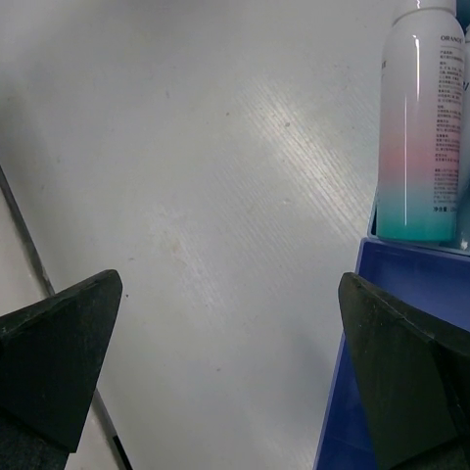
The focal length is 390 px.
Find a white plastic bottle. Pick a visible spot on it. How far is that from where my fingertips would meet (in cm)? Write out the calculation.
Where the fingertips would meet: at (227, 281), depth ≈ 14.9 cm
White plastic bottle: at (424, 49), depth ≈ 20.9 cm
Ahead = object depth - fingertip depth = 20.9 - 14.9 = 6.0 cm
Right of the fingertips ≈ 10.6 cm
Down from the fingertips ≈ -11.9 cm
Total distance = √(ahead² + right² + down²) = √(6.0² + 10.6² + (-11.9)²) = 17.0 cm
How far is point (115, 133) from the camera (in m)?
0.430
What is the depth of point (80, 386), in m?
0.116
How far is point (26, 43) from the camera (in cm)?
50.2
